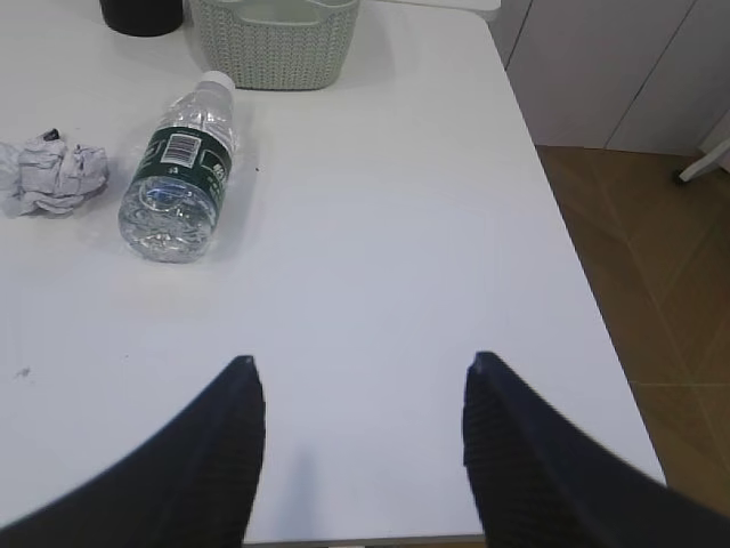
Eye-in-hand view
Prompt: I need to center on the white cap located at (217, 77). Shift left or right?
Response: Left

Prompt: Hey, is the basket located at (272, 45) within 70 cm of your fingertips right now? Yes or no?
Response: Yes

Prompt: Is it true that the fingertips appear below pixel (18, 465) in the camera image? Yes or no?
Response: No

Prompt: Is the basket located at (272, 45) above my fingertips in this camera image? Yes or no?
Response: Yes

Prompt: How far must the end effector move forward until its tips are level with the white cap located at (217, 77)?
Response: 0.39 m

